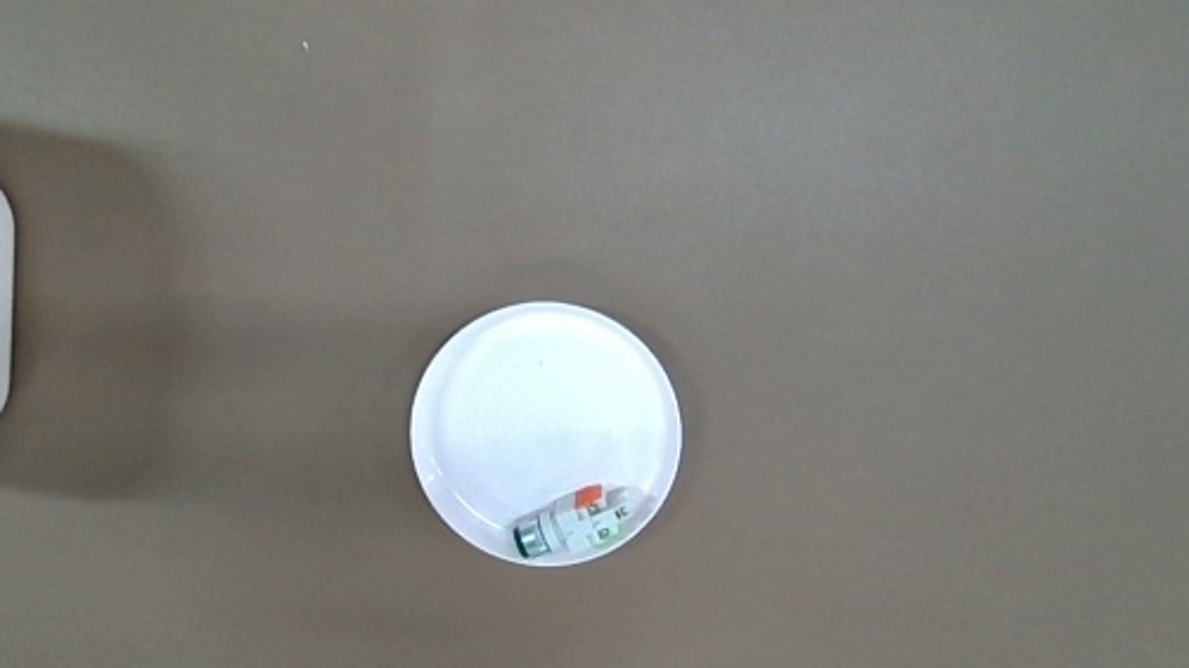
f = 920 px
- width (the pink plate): 19 centimeters
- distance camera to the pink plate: 64 centimeters
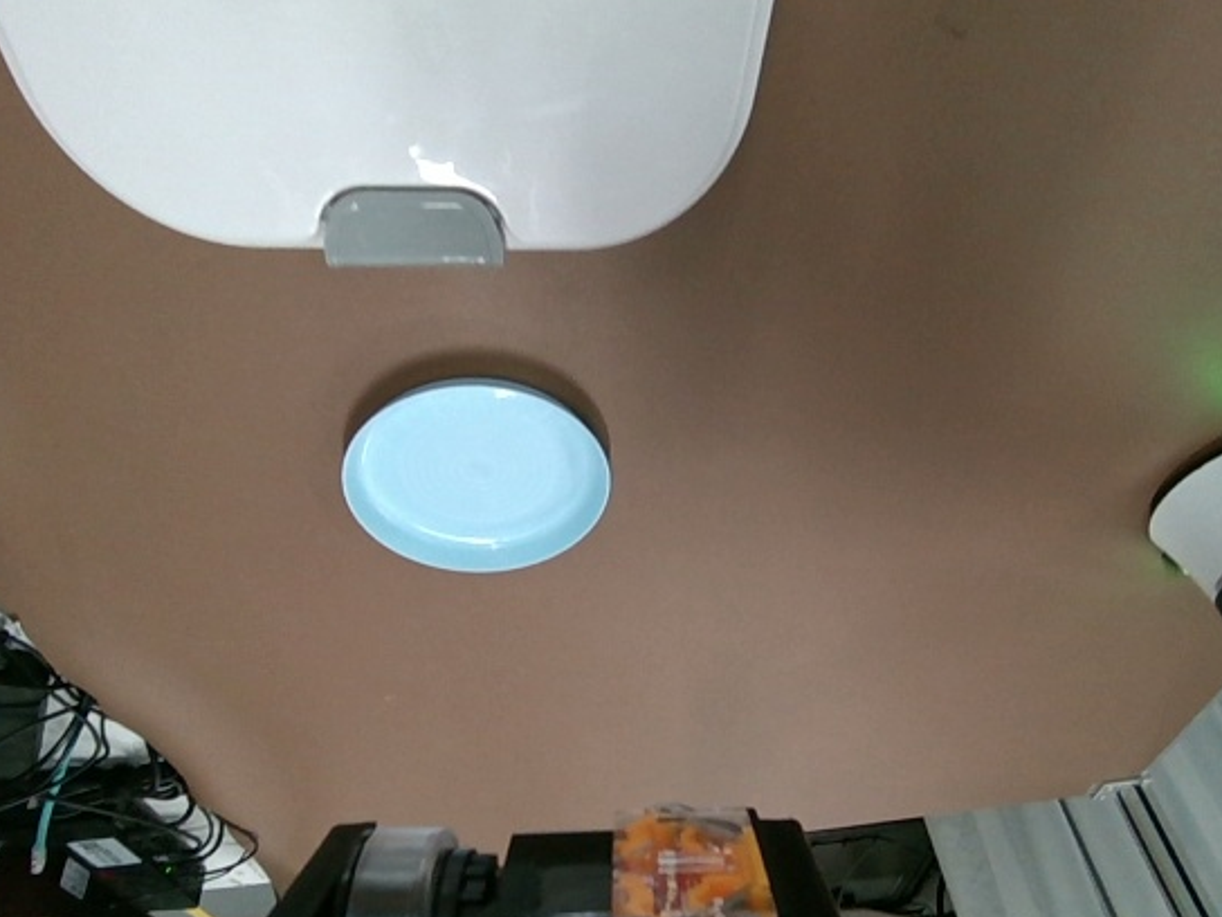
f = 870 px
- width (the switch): 3 centimeters
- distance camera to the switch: 31 centimeters
